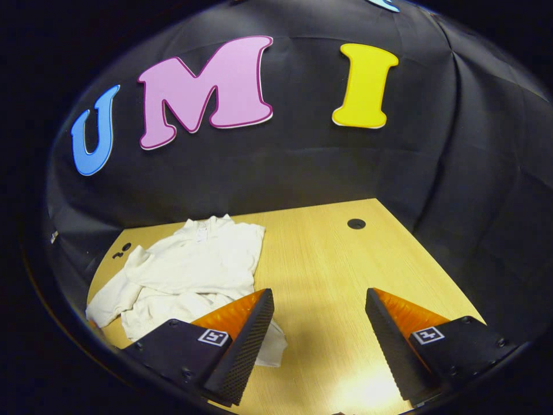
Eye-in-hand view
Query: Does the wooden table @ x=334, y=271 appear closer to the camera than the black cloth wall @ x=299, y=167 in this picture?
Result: yes
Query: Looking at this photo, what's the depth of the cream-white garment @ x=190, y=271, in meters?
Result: 0.406 meters
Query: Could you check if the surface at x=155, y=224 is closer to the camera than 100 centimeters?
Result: yes
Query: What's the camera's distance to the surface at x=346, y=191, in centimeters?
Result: 58.3 centimeters
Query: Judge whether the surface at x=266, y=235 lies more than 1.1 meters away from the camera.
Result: no
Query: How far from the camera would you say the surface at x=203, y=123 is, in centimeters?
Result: 38.5 centimeters
